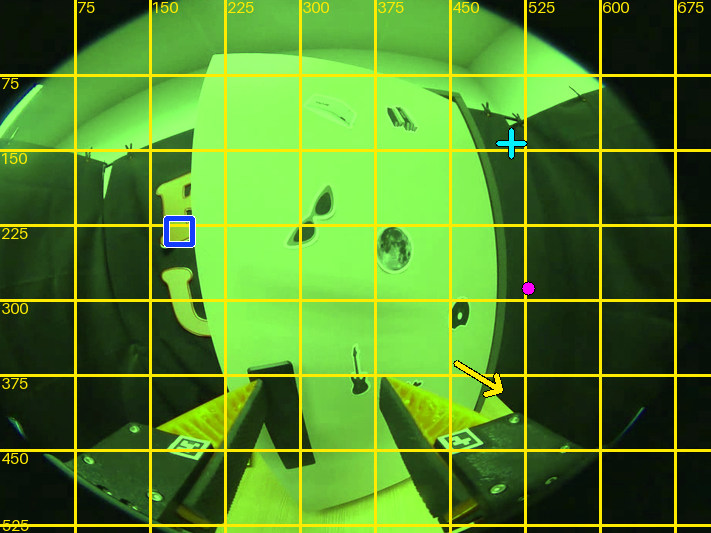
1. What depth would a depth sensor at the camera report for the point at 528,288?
roughly 0.828 m
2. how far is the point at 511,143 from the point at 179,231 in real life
roughly 1.374 m
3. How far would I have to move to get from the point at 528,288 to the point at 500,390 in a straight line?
roughly 0.503 m
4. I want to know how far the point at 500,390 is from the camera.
roughly 0.841 m
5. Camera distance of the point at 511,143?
roughly 0.800 m
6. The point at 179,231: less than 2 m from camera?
yes
